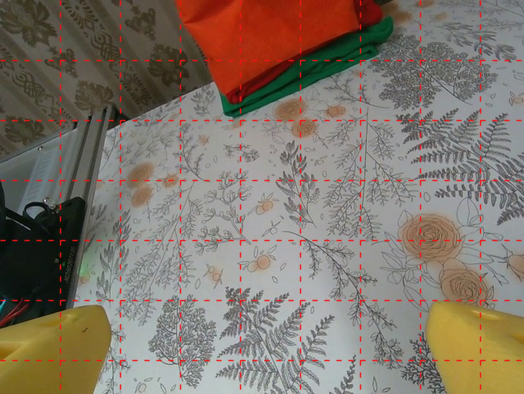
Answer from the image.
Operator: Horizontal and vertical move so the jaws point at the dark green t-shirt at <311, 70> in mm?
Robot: Right by 59 mm and up by 47 mm.
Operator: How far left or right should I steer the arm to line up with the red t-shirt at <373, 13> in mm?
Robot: Right by 129 mm.
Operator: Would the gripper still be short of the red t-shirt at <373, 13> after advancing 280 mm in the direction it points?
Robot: Yes.
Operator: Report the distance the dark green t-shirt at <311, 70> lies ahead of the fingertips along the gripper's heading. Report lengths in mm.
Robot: 349 mm.
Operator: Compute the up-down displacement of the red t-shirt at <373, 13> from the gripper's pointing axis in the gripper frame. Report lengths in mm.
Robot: Up by 109 mm.
